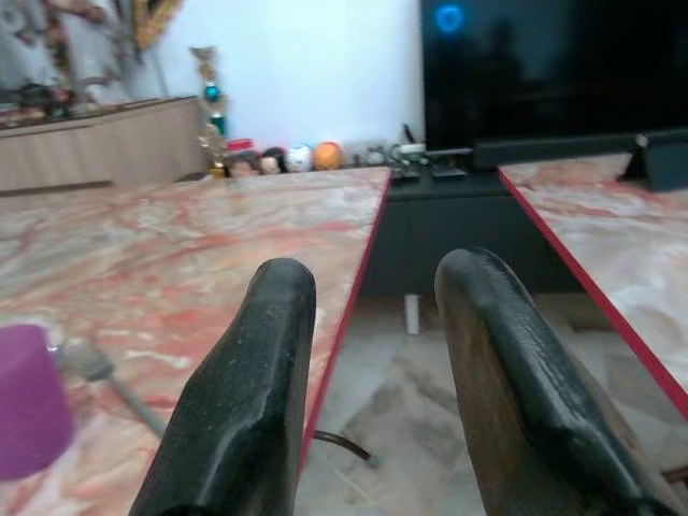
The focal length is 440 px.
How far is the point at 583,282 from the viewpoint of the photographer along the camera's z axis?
42.8 centimetres

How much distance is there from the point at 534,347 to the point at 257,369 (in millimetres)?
41

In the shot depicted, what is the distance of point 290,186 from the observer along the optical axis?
0.871 meters

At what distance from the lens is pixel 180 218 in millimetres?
753

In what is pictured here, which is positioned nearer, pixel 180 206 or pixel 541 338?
pixel 541 338

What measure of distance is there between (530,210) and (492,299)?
58.8cm

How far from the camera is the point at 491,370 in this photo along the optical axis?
0.069 m

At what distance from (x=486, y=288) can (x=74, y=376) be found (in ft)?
1.257

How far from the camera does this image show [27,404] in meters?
0.257

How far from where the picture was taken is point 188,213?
30.54 inches

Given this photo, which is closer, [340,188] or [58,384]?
[58,384]

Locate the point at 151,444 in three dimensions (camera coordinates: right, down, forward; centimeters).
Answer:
(-12.6, 12.0, 28.2)

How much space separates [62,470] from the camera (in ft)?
0.895

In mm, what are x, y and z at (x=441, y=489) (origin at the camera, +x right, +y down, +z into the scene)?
(220, 534, 1010)

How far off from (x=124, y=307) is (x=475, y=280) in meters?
0.463

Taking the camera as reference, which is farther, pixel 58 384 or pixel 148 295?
pixel 148 295

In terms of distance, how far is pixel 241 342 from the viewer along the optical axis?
0.068 m
